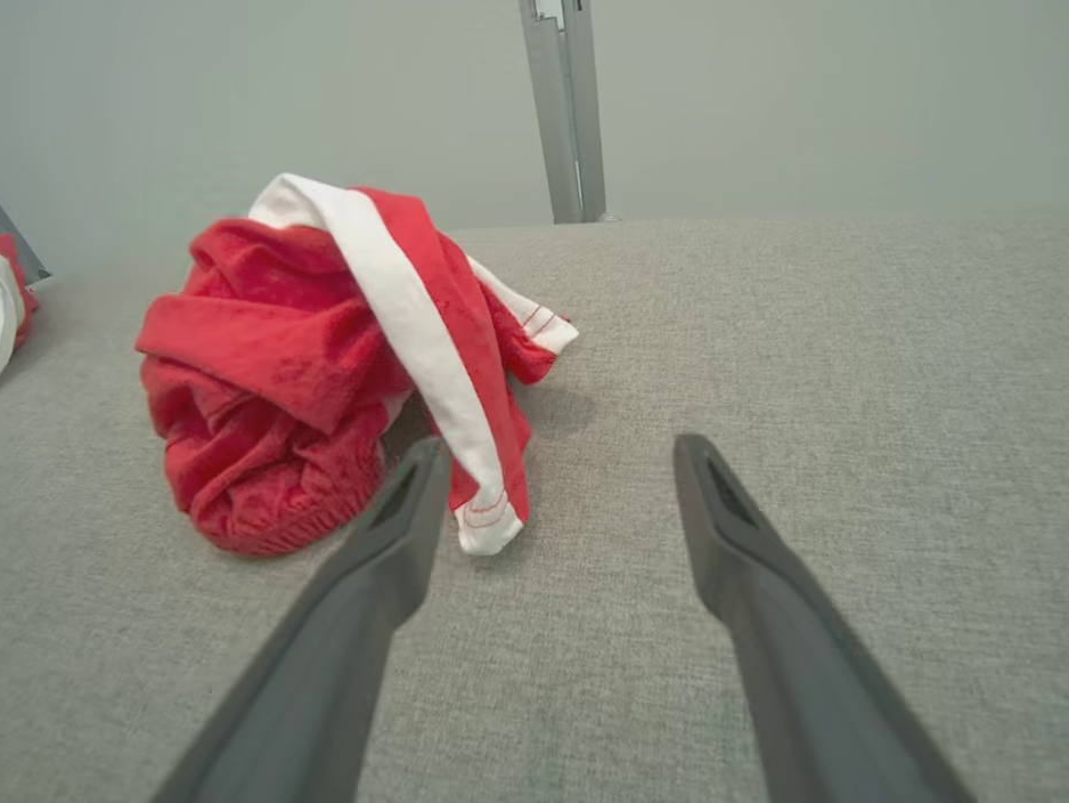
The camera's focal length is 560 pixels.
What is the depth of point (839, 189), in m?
0.647
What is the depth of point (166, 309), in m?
0.184
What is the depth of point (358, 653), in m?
0.068
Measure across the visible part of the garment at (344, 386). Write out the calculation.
True size ≈ 12.6 cm
Edges: (301, 547), (396, 194)
Apparent size = √((396 - 301)² + (547 - 194)²) = 366 px
